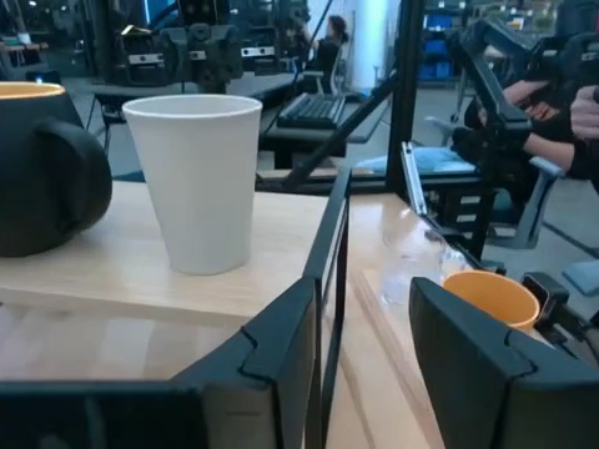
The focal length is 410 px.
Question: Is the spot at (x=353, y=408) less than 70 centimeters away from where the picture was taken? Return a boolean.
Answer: True

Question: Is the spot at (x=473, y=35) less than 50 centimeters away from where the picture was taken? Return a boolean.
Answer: False

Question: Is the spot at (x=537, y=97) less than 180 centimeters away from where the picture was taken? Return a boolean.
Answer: True

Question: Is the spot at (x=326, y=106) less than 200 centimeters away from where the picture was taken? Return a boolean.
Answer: True

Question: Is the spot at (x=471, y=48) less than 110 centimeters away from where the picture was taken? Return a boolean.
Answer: True

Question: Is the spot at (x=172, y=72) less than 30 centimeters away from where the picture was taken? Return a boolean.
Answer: False

